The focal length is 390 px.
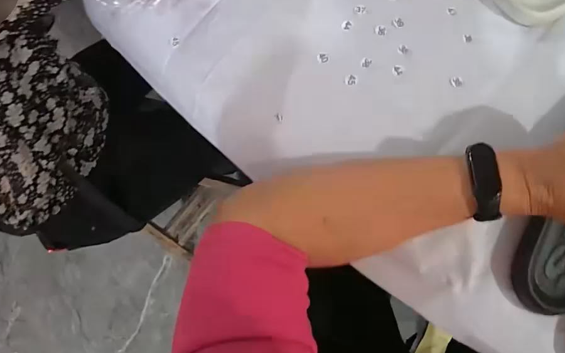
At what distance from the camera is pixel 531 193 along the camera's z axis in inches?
9.19

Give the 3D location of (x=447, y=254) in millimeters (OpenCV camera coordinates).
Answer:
(137, 66, 299)

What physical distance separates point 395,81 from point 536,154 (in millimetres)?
143

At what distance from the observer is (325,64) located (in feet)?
1.117

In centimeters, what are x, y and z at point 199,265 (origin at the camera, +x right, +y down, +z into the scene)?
(-5.8, 5.8, 25.3)

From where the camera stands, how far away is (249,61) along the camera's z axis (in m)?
0.350

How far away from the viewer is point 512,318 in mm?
272

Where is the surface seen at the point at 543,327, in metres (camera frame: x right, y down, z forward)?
(0.225, 0.138, 0.266)

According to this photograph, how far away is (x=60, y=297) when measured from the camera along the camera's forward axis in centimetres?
125.9

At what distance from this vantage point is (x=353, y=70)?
1.099ft

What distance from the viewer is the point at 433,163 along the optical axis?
24.7cm

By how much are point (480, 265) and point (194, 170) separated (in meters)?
0.452

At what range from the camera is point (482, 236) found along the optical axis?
0.292 m

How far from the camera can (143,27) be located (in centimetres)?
37.9
